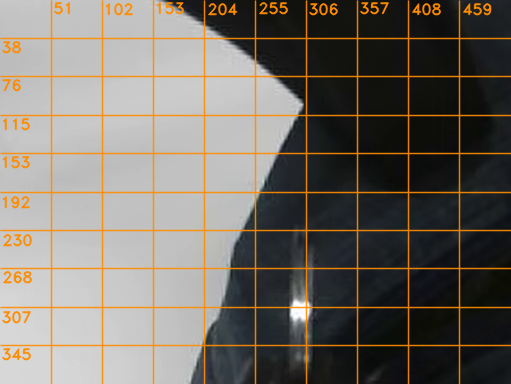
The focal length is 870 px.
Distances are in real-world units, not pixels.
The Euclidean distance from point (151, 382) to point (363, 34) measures 206 mm.
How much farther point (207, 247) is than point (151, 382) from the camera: 60 mm.
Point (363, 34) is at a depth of 142 mm.
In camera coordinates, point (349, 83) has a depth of 144 mm.
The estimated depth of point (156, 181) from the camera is 410 mm.
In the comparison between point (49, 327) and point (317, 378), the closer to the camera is point (317, 378).
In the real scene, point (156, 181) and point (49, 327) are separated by 100 mm, point to point.
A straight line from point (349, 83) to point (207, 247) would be 238 mm long.
